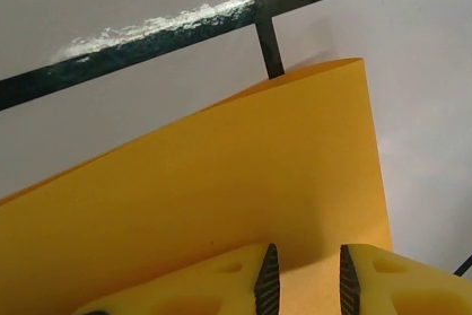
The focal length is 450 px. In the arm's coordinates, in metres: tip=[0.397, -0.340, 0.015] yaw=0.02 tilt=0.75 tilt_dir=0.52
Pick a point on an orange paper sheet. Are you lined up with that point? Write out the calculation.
Orange paper sheet: pixel (274, 165)
Going straight down, the gripper lands at: (297, 257)
Gap right in the image ≈ -0.006 m
Gap up in the image ≈ 0.021 m
Image right, in the arm's axes = (cos(yaw), sin(yaw)) = (cos(0.02), sin(0.02)) = (1.000, 0.020)
Image up, in the arm's axes = (-sin(yaw), cos(yaw)) = (-0.020, 1.000)
Move = gap right · image right + gap up · image up = -0.006 · (1.000, 0.020) + 0.021 · (-0.020, 1.000) = (-0.006, 0.021) m
New position = tip + move = (0.397, -0.340) + (-0.006, 0.021) = (0.391, -0.319) m
Distance to move = √((-0.006)² + 0.021²) = 0.022 m
Lined up (within 0.02 m)? 0.022 ≥ 0.02, so no
